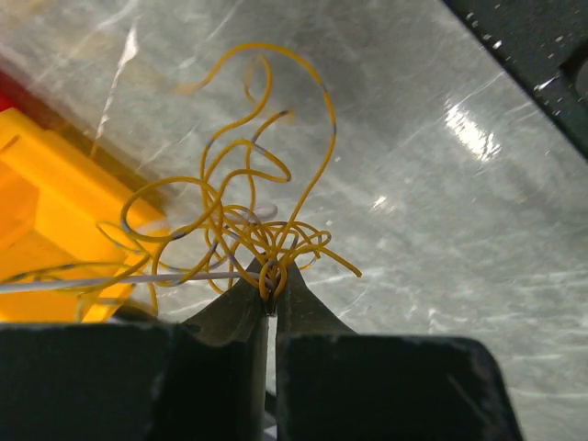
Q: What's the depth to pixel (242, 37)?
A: Roughly 169 millimetres.
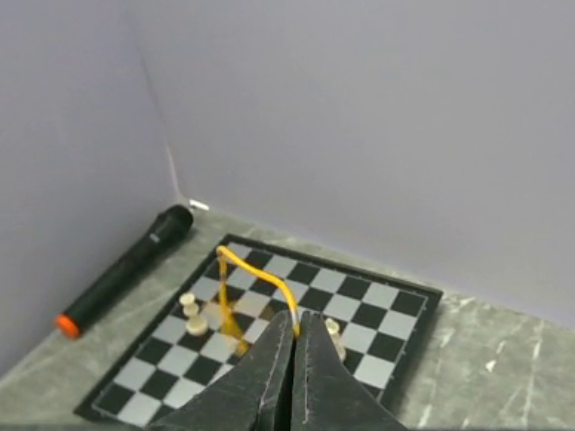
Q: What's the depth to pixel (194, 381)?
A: Roughly 643 millimetres.
